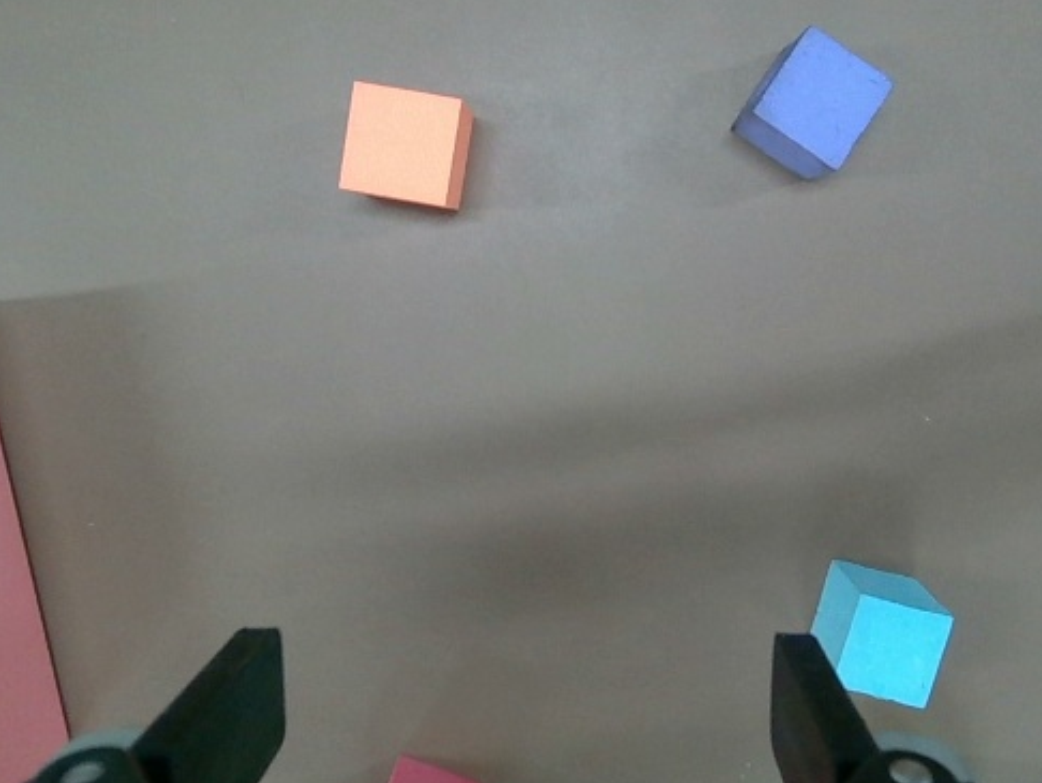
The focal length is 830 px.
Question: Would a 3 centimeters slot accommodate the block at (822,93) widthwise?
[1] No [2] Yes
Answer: 1

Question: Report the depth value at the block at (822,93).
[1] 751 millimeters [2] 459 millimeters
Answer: 2

